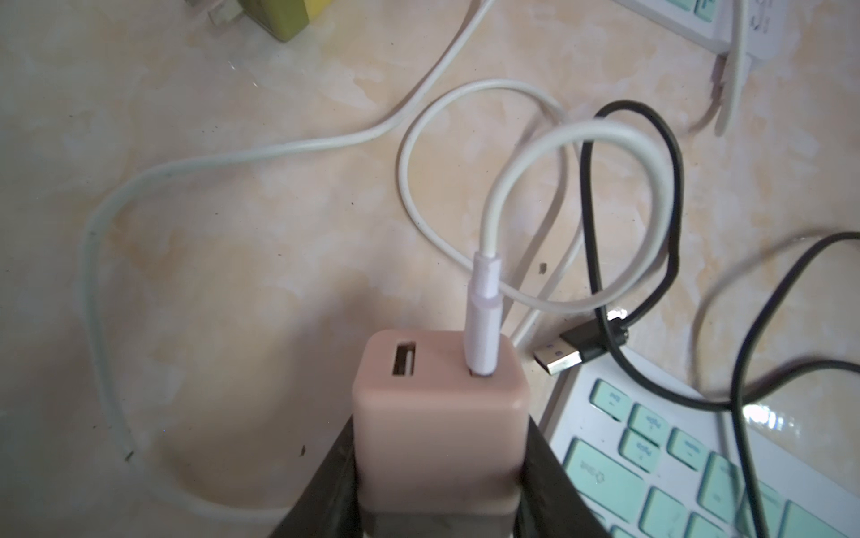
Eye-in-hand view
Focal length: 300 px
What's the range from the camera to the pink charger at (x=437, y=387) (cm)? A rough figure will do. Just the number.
6

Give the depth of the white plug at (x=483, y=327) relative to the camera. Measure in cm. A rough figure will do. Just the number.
6

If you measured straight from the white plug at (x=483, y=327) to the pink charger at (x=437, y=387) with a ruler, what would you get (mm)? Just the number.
15

